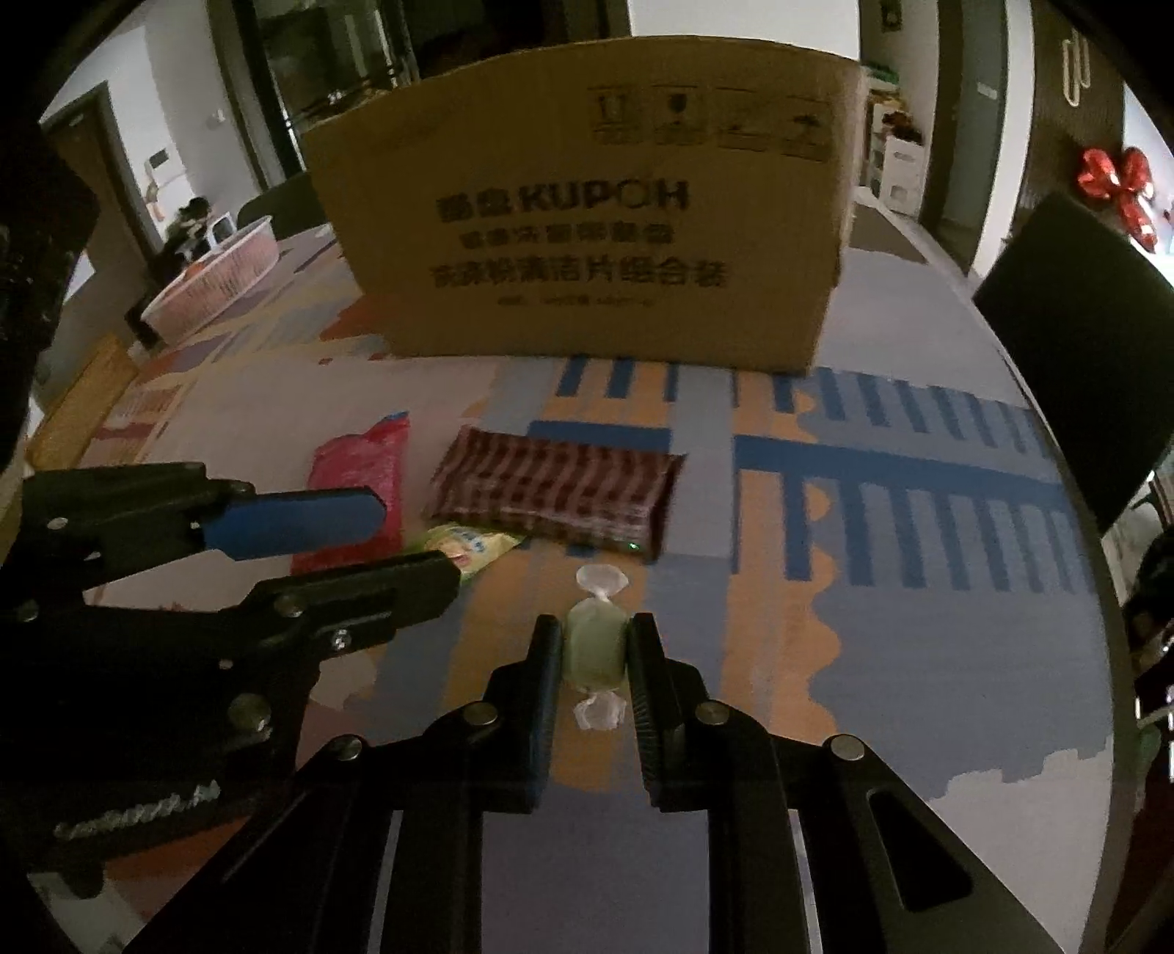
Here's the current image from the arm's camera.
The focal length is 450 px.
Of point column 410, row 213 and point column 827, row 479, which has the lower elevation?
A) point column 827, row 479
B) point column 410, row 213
A)

